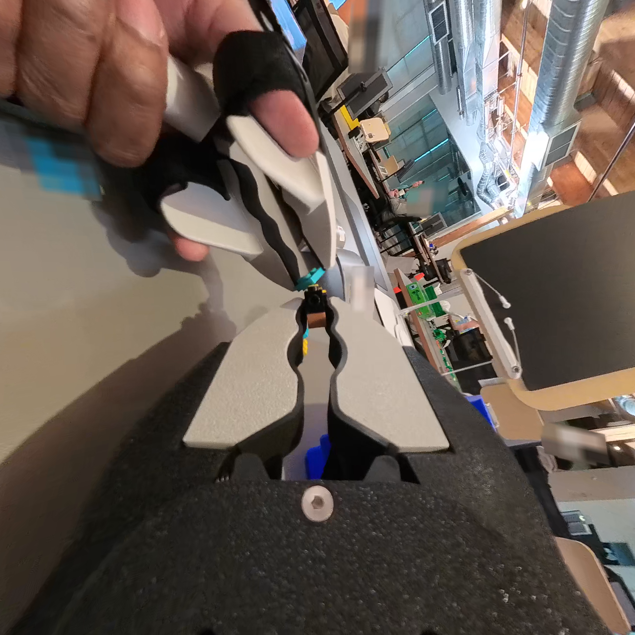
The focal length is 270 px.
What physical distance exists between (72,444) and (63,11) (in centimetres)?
13.1

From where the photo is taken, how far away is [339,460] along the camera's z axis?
6.70 inches

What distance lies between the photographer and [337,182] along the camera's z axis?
61.7 cm

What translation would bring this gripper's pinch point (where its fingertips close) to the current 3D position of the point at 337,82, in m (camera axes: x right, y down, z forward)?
(0.133, -1.575, 1.653)

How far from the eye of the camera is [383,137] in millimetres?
2677

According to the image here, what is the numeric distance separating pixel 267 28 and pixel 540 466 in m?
2.71

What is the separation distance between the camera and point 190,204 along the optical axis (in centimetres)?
12.5

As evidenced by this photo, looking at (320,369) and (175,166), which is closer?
(175,166)

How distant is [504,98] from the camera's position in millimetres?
4668

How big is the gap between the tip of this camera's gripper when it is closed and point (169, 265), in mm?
88

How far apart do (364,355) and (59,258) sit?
0.13 metres

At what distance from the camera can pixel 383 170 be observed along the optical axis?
4.65 metres

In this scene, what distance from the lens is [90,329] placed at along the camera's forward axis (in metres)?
0.11

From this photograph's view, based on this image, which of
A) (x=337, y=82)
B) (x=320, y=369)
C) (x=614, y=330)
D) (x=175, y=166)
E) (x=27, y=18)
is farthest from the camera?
(x=337, y=82)

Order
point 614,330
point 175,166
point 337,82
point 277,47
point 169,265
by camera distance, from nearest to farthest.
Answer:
point 277,47 < point 175,166 < point 169,265 < point 614,330 < point 337,82

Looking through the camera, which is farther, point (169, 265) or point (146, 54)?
point (169, 265)

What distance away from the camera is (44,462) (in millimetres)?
86

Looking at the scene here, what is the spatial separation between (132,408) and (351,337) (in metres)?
0.10

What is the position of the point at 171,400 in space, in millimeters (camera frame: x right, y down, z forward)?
(-40, 23, 74)

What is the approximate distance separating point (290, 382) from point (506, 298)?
0.54 m

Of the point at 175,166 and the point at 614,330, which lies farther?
the point at 614,330

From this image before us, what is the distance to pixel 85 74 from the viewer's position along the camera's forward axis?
8.4 centimetres

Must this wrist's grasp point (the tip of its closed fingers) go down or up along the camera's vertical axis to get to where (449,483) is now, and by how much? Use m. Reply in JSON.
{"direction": "down", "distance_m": 0.044}

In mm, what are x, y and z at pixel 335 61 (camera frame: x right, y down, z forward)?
(114, -1618, 1685)

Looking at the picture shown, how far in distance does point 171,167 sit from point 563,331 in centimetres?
59.4

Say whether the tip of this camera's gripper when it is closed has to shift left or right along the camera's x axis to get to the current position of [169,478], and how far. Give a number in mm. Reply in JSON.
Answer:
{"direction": "left", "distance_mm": 31}

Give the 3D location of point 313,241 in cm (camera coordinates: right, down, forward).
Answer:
(-0.2, -3.9, 13.6)
